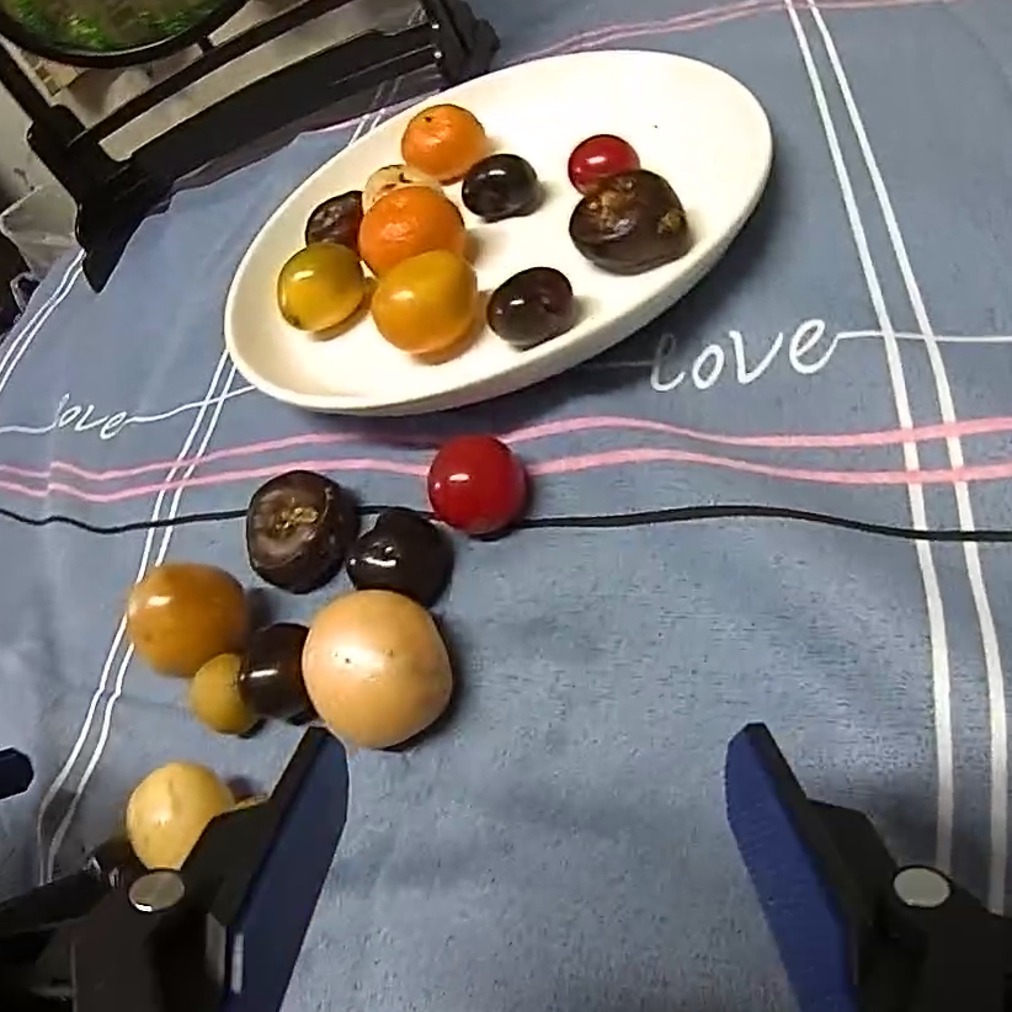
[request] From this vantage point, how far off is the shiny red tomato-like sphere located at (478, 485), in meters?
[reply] 0.230 meters
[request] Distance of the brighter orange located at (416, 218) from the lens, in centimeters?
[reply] 28.9 centimeters
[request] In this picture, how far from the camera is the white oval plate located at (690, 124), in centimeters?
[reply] 30.7 centimeters
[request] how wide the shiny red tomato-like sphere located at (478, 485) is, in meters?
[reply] 0.031 meters
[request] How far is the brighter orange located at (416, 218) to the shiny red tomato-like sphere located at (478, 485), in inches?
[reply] 5.3 inches
